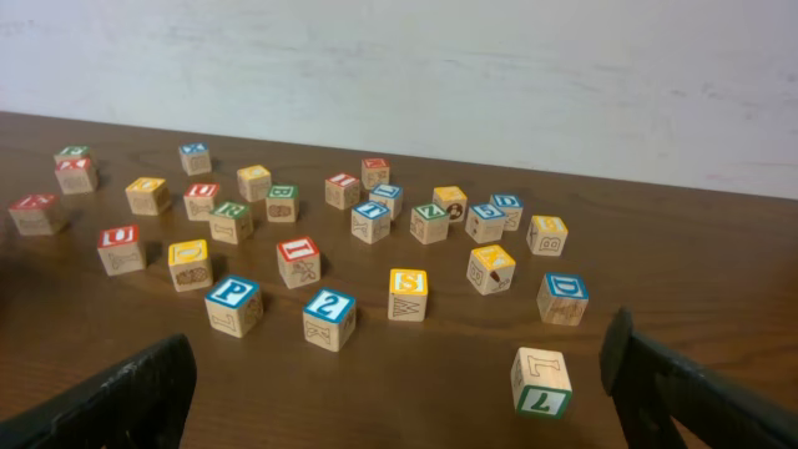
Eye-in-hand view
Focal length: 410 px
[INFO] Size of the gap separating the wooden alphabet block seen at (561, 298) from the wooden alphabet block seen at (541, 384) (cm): 6.2
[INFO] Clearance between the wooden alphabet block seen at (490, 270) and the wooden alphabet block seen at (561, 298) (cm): 2.5
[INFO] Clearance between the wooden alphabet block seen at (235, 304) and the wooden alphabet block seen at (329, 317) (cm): 3.8
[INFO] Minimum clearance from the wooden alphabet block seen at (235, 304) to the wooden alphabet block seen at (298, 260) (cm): 3.5
